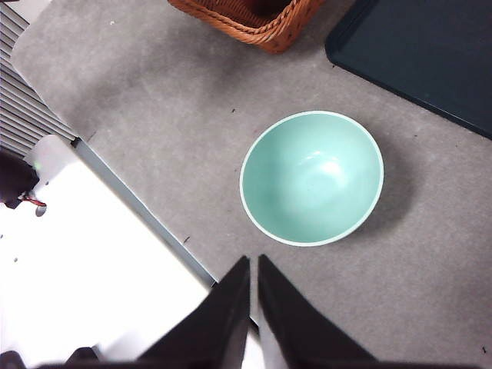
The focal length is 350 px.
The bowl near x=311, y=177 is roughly 124 millimeters across.
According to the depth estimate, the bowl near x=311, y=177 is 342 millimeters from the camera.
